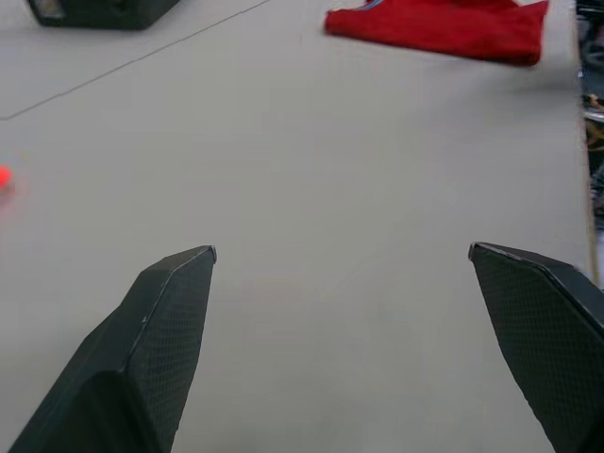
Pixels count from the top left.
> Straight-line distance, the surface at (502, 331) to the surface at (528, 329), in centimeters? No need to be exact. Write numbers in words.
One centimetre
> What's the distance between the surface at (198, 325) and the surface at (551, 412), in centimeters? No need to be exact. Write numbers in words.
Seven centimetres
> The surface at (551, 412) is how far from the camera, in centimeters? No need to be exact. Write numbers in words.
Seven centimetres
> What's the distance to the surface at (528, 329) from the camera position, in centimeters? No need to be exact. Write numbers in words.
Eight centimetres
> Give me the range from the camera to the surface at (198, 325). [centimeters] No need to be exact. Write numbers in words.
Eight centimetres
